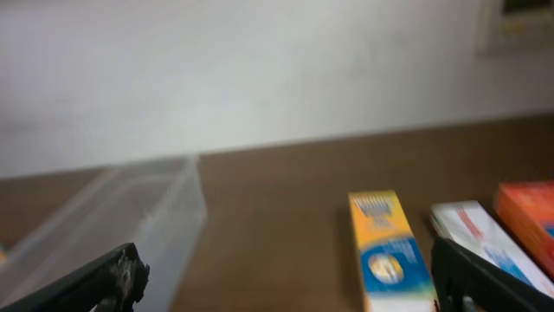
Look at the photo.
Question: If the gripper heads right from where it is now, is it moving toward the container at pixel column 139, row 206?
Answer: No

Question: i need to know: does the container at pixel column 139, row 206 go farther from the camera or closer to the camera when it's moved to the orange box at pixel column 525, row 198?
Answer: Closer

Question: is the gripper left of the orange box at pixel column 525, row 198?
Answer: Yes

